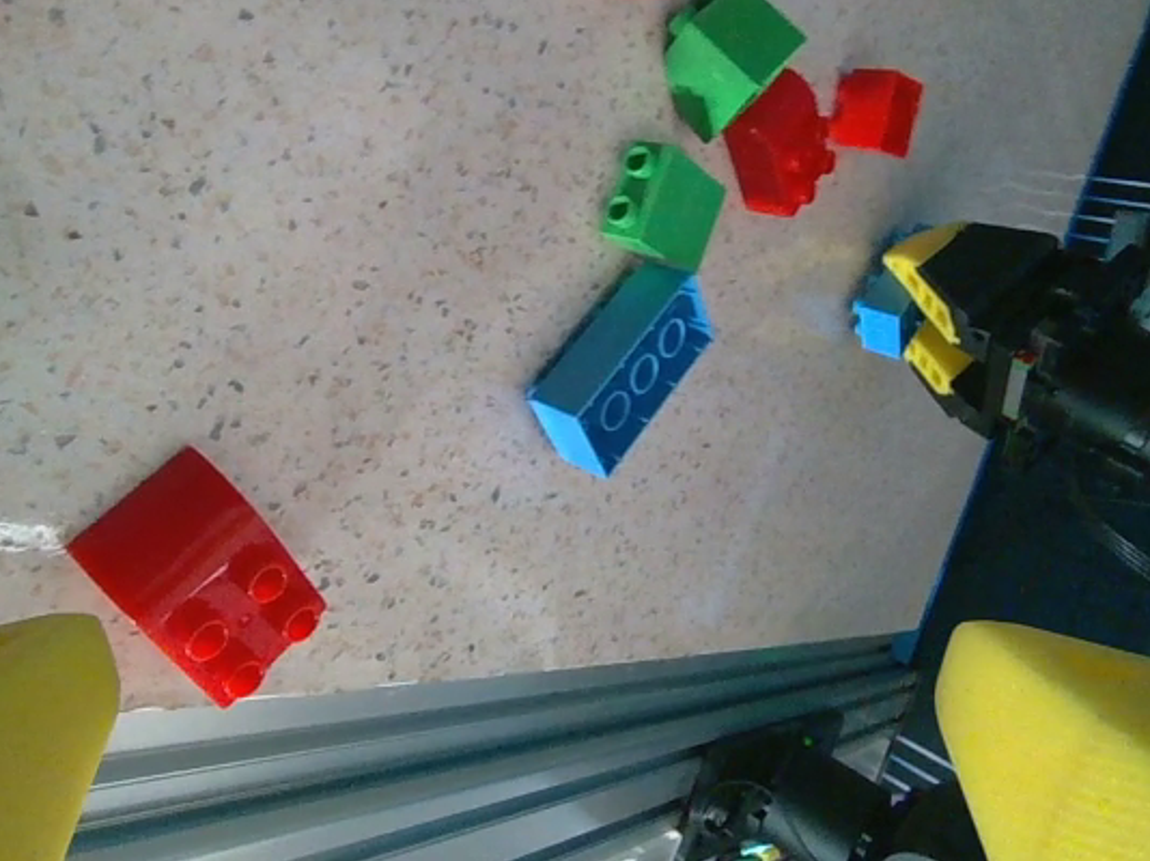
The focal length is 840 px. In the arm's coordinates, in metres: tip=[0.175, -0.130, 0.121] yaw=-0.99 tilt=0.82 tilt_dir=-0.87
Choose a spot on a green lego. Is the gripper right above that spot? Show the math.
Green lego: at (731, 46)
Going straight down, the gripper lands at: (113, 380)
Error right in the image ≈ 0.182 m
Error up in the image ≈ 0.059 m
Image right, in the arm's axes = (cos(yaw), sin(yaw)) = (cos(-0.99), sin(-0.99)) = (0.549, -0.836)
Image up, in the arm's axes = (-sin(yaw), cos(yaw)) = (0.836, 0.549)
Move = error right · image right + error up · image up = 0.182 · (0.549, -0.836) + 0.059 · (0.836, 0.549) = (0.149, -0.120) m
Target = tip + move = (0.175, -0.130) + (0.149, -0.120) = (0.324, -0.250) m
Distance to move = √(0.149² + (-0.120)²) = 0.191 m
Lined up (within 0.02 m)? 0.191 ≥ 0.02, so no
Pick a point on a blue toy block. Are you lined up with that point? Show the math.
Blue toy block: at (634, 347)
Going straight down, the gripper lands at: (113, 380)
Error right in the image ≈ 0.139 m
Error up in the image ≈ -0.025 m (measured parallel to the ground, though from here the point appears above the landing spot)
Image right, in the arm's axes = (cos(yaw), sin(yaw)) = (cos(-0.99), sin(-0.99)) = (0.549, -0.836)
Image up, in the arm's axes = (-sin(yaw), cos(yaw)) = (0.836, 0.549)
Move = error right · image right + error up · image up = 0.139 · (0.549, -0.836) + (-0.025) · (0.836, 0.549) = (0.055, -0.130) m
Target = tip + move = (0.175, -0.130) + (0.055, -0.130) = (0.230, -0.260) m
Distance to move = √(0.055² + (-0.130)²) = 0.141 m
Lined up (within 0.02 m)? 0.141 ≥ 0.02, so no
